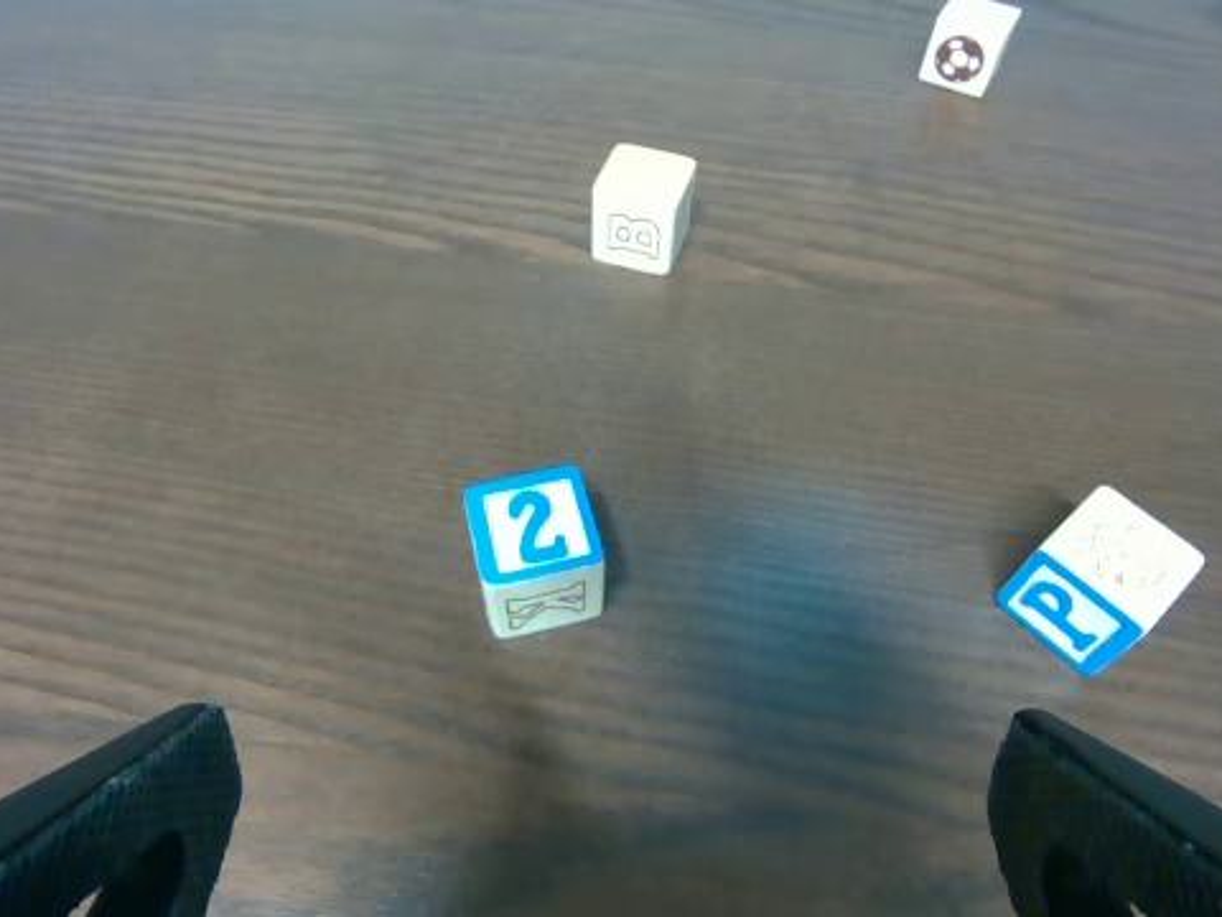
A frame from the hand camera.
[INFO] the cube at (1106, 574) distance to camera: 19.9 centimeters
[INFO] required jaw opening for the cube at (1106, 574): 4.1 centimeters
